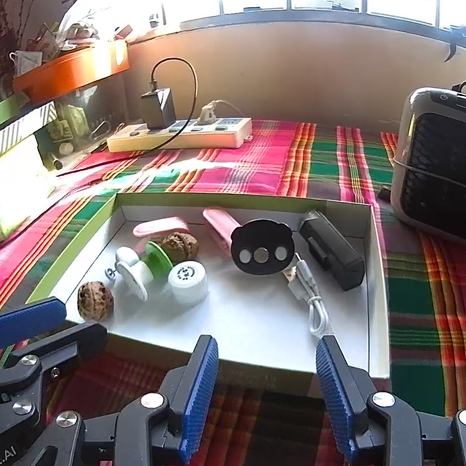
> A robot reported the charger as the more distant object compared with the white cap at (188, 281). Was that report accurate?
yes
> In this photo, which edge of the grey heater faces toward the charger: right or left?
left
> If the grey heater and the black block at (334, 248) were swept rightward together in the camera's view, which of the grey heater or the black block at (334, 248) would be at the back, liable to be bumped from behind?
the black block
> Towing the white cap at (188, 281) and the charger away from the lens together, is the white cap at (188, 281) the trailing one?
yes
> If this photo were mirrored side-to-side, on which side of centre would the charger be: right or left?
right
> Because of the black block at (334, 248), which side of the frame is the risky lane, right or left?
right
